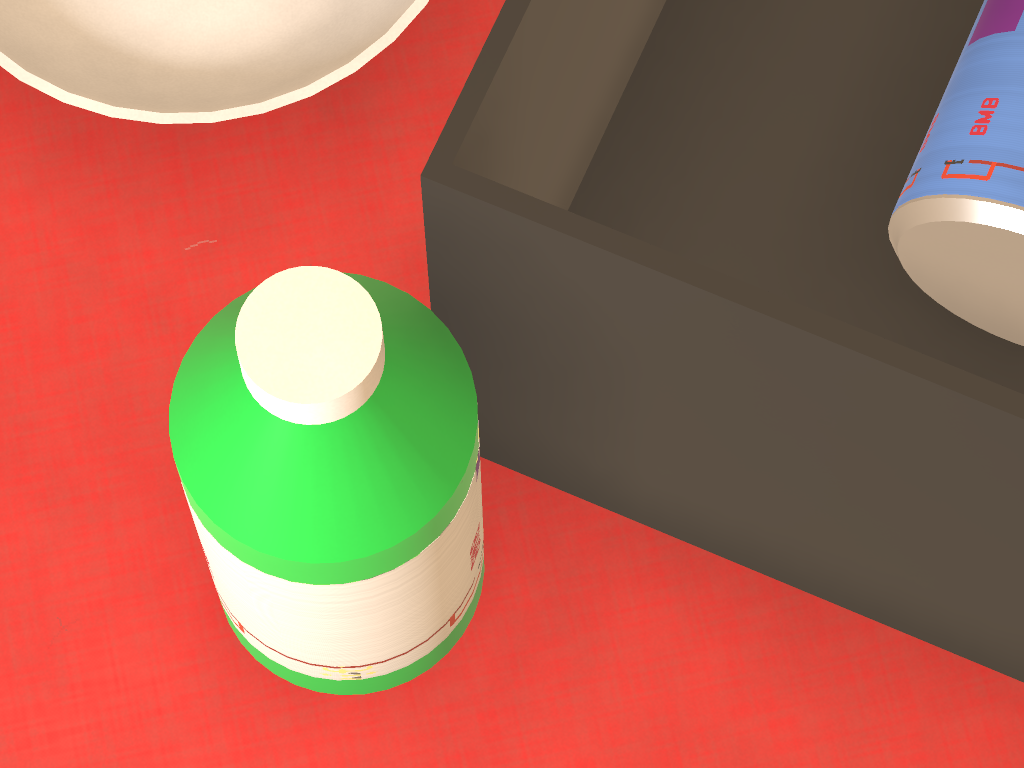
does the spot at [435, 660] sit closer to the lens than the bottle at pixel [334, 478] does No
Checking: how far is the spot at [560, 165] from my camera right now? Around 805 millimeters
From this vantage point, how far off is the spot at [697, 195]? Around 847 millimeters
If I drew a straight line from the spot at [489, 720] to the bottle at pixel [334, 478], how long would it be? Around 139 millimeters
